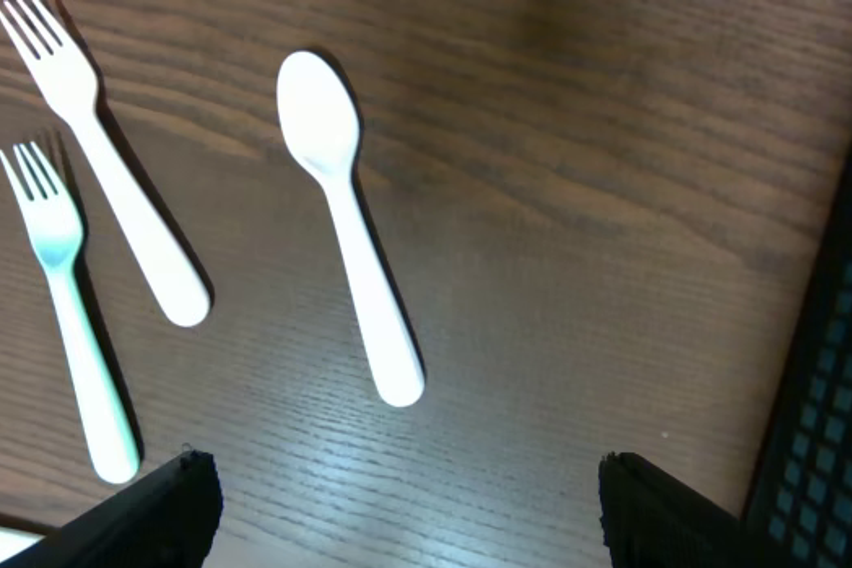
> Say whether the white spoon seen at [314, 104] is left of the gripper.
Yes.
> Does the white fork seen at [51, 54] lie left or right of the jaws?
Left.
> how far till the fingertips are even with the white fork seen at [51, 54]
18.9 centimeters.
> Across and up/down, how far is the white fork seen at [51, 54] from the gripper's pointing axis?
Left by 15.9 centimeters; up by 6.6 centimeters.
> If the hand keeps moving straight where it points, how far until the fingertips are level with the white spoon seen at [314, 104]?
17.0 centimeters.
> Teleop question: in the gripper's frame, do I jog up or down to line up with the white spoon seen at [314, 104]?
Up.
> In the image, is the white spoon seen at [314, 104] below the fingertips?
No.
